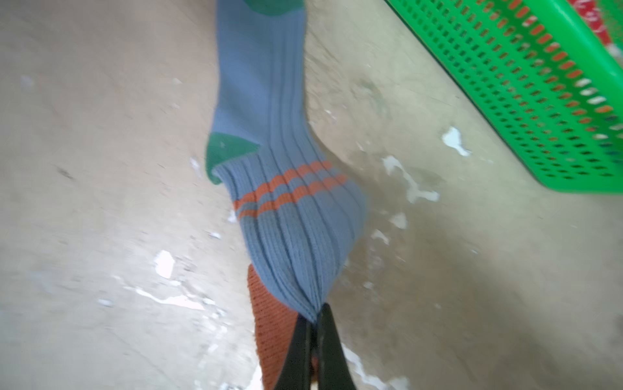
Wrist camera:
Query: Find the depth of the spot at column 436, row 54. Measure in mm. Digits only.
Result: 216
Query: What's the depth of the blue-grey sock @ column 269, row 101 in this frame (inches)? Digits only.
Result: 7.2
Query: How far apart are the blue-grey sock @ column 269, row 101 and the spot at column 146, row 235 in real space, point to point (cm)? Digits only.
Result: 13.5
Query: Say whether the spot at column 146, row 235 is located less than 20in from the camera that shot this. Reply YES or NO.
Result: YES
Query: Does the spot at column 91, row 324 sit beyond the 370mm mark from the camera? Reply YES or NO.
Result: NO
